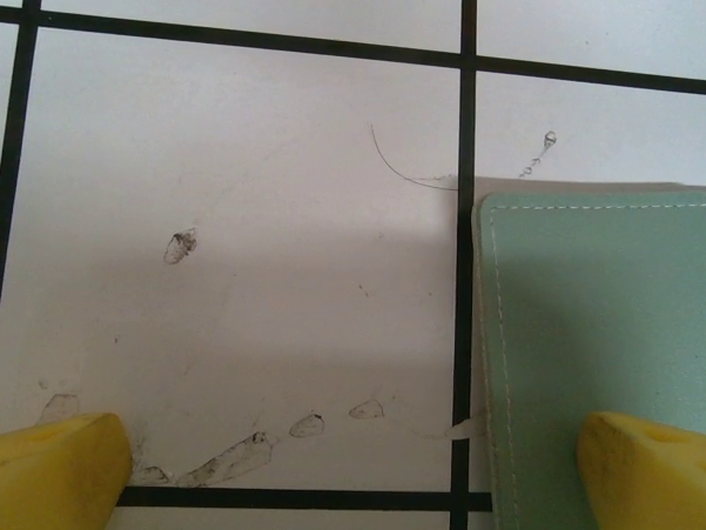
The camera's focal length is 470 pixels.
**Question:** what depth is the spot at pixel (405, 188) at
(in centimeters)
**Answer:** Maybe 10.6 centimeters.

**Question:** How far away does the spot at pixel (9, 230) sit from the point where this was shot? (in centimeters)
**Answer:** I'd say 9.5 centimeters.

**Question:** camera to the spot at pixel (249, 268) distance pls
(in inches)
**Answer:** The camera is 3.9 inches from the spot at pixel (249, 268).

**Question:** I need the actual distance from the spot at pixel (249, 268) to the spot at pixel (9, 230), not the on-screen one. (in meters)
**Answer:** It comes to 0.050 meters.

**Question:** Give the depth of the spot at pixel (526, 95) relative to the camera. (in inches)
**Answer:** Roughly 4.4 inches from the viewpoint.

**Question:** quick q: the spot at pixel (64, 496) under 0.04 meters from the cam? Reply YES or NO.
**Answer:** NO.

